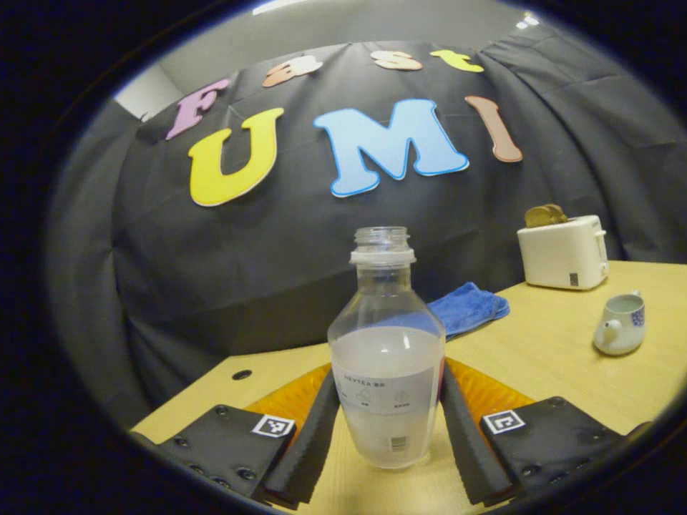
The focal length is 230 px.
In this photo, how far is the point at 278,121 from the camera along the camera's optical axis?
1.931 ft

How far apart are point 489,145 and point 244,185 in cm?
76.2

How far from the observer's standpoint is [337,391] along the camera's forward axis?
0.114m

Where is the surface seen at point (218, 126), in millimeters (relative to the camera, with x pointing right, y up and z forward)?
(-487, 534, 615)

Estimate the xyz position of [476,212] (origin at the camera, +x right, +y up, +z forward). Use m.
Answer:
(0.357, 0.145, 0.533)

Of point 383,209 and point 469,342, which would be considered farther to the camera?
point 383,209

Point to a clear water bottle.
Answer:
(385, 300)

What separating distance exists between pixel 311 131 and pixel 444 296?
0.650 m

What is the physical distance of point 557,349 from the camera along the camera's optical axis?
0.190 meters

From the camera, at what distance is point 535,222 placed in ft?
1.379

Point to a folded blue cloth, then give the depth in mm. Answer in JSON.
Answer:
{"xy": [467, 307], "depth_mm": 444}

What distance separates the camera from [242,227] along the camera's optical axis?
0.588 metres

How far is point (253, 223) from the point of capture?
1.920ft

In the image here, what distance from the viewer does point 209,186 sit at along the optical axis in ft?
1.966

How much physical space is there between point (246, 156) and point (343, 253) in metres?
0.460

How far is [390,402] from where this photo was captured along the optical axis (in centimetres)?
9.0

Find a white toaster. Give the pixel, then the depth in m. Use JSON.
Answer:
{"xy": [562, 250], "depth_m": 0.324}

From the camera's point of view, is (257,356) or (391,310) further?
(257,356)

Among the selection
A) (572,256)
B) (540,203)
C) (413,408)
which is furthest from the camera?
(540,203)

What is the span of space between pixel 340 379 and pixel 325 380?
0.018m
